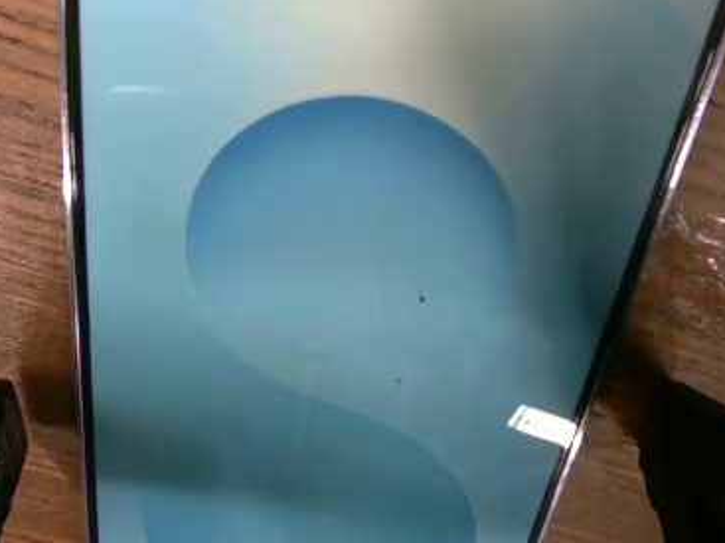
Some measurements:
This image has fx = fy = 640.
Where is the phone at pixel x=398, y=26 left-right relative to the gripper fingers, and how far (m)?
right: 0.008 metres
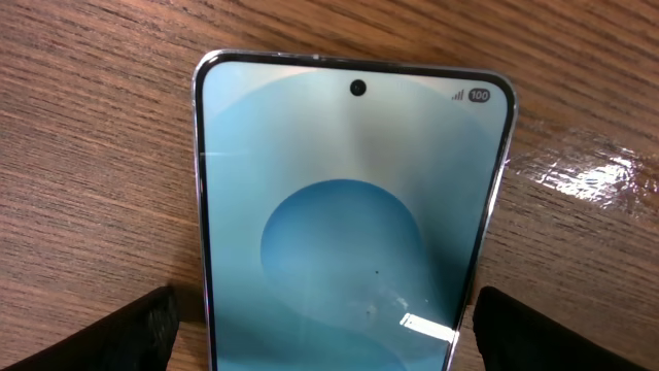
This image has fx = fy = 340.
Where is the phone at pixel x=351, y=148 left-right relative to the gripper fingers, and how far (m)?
right: 0.006 metres
